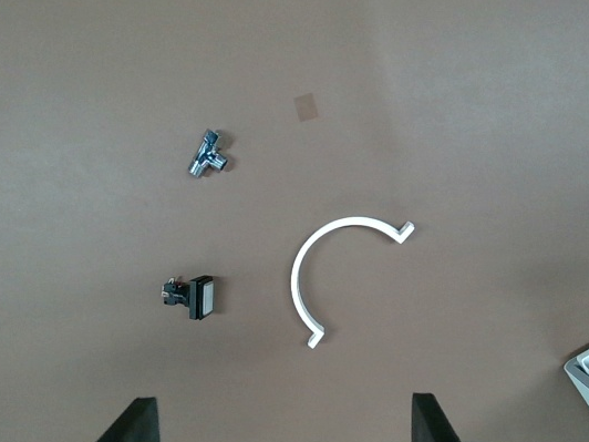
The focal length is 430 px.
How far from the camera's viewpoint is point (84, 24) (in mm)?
544

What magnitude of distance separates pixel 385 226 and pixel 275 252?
14.2cm

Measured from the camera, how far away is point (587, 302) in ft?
1.686

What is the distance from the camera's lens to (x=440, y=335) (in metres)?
0.535

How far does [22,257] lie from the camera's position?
57.8 centimetres

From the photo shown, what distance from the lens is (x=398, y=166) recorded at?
0.523m

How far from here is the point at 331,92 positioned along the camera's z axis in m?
0.523

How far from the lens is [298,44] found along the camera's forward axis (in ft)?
1.712

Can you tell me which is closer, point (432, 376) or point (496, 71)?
point (496, 71)

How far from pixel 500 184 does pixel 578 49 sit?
0.177 meters

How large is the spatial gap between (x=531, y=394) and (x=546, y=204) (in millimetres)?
247

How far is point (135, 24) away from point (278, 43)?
0.176 metres

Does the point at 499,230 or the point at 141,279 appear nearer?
the point at 499,230

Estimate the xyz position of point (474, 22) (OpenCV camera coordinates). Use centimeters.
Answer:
(21.1, -23.2, 50.1)

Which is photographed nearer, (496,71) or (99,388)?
(496,71)

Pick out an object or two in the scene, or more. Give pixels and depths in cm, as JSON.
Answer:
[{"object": "table", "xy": [285, 431], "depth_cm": 56.5}]

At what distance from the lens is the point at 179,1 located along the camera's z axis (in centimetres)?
53.1

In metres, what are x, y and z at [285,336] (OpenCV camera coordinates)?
(-0.012, 0.150, 0.554)
